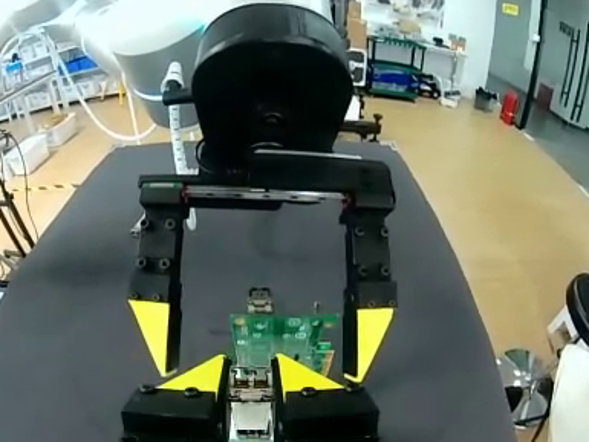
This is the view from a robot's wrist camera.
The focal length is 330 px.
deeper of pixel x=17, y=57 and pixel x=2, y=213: Pixel x=17, y=57.
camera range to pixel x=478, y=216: 1.80 meters.
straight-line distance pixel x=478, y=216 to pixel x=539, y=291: 0.63 meters.
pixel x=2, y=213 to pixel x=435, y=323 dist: 1.87 meters.
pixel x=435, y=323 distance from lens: 0.34 meters.
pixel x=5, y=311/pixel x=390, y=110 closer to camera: Pixel x=5, y=311.
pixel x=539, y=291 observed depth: 1.34 meters.
